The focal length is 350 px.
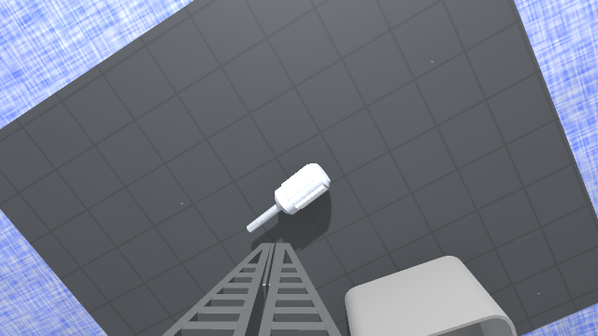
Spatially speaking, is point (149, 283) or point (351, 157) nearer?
point (351, 157)

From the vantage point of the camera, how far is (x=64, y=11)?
0.239 meters

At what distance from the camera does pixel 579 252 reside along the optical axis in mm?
280

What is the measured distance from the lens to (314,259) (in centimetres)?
28.5

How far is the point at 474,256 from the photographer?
0.283 meters

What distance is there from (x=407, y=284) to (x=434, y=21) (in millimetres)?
194

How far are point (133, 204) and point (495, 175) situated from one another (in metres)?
0.284

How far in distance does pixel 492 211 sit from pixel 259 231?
186 mm

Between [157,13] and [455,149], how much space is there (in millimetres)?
236

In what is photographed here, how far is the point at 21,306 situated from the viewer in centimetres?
30.3

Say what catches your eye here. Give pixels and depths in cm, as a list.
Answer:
- screwdriver [296, 193]: 24.6 cm

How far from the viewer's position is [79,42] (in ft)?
0.801

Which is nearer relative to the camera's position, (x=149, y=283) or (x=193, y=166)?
(x=193, y=166)

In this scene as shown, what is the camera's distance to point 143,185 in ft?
0.888

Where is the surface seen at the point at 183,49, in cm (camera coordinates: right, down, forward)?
(-8.1, -8.4, 24.4)

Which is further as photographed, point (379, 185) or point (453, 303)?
point (379, 185)

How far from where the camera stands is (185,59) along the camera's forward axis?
0.245 meters

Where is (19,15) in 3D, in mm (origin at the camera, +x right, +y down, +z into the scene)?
(-195, -106, 240)
